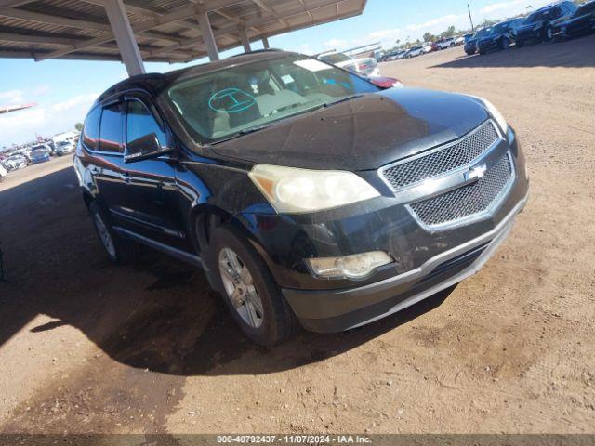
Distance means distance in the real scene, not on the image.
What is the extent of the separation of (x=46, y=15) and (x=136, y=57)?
219 centimetres

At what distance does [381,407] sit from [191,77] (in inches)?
110

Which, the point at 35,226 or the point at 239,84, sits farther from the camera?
the point at 35,226

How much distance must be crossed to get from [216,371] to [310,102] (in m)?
2.08

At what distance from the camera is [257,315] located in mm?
3043

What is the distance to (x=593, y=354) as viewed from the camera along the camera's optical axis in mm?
2365

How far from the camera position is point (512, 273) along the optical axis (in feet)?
10.7

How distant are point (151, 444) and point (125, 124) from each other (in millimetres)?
2723

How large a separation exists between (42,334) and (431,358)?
11.3 ft

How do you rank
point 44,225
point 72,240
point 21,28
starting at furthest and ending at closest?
point 21,28
point 44,225
point 72,240

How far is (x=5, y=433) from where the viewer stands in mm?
2967

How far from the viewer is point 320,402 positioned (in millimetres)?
2527

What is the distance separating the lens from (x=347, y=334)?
3.07 m

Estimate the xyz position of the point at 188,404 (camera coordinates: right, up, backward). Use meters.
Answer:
(-0.63, -1.04, -2.79)

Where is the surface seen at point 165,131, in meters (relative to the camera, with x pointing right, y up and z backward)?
(-0.95, 0.65, -3.47)

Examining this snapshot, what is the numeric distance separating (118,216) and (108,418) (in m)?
2.45

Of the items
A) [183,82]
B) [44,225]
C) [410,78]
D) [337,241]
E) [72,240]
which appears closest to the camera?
[337,241]

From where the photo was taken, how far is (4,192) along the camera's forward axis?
19484 mm

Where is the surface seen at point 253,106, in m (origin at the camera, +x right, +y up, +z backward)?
(-0.33, 0.87, -3.63)

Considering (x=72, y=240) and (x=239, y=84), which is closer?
(x=239, y=84)

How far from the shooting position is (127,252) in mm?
5465

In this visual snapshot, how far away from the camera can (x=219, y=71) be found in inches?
155

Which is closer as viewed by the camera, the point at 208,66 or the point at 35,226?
the point at 208,66
